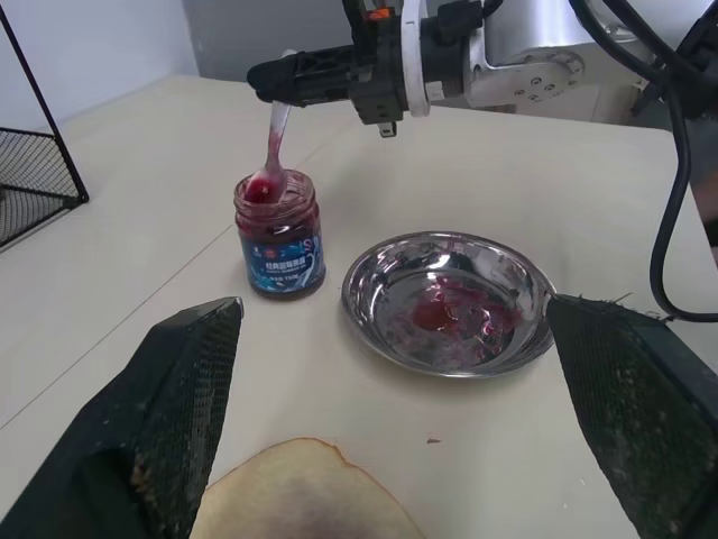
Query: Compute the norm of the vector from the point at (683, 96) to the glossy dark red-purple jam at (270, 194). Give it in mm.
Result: approximately 225 mm
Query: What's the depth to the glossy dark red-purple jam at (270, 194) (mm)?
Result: approximately 284 mm
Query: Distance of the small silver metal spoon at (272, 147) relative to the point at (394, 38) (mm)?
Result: approximately 100 mm
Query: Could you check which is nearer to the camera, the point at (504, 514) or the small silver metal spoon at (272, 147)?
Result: the point at (504, 514)
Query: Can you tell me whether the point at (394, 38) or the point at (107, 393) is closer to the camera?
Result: the point at (107, 393)
